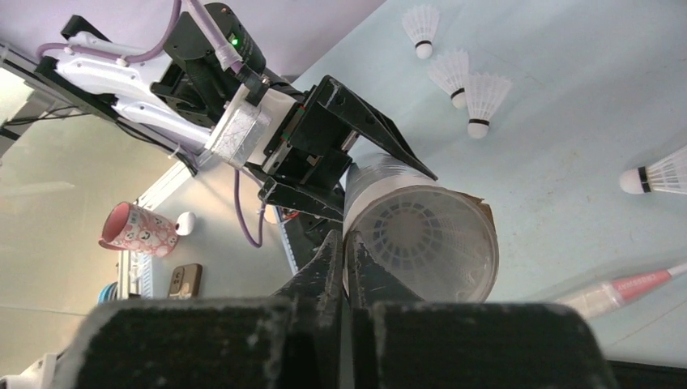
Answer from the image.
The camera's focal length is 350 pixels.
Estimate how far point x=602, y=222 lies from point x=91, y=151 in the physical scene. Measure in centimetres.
166.9

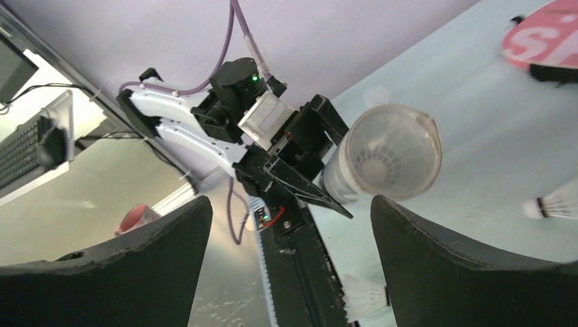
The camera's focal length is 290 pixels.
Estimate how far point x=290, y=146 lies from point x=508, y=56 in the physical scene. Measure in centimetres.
51.4

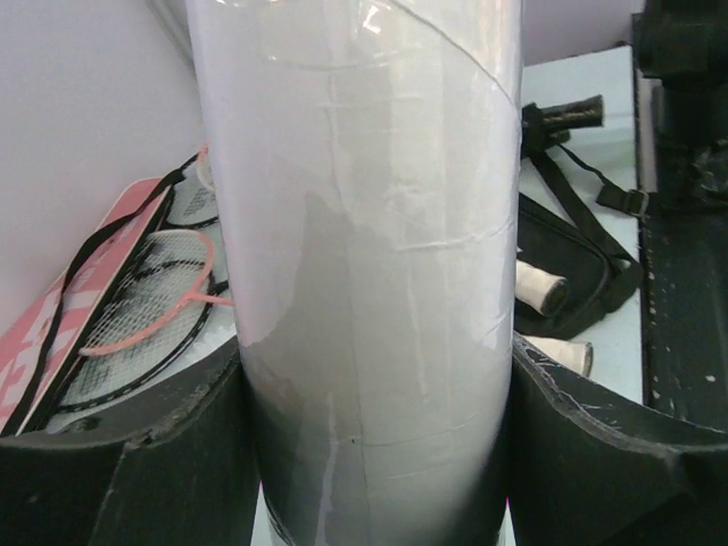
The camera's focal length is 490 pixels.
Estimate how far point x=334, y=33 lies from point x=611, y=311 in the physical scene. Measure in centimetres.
33.1

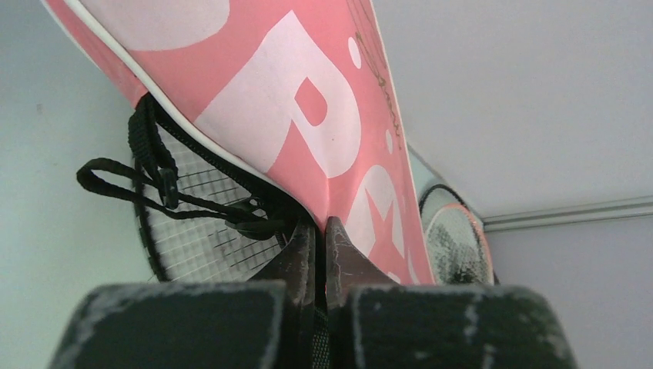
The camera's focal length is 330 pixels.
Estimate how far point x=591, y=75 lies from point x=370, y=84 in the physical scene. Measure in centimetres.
33.8

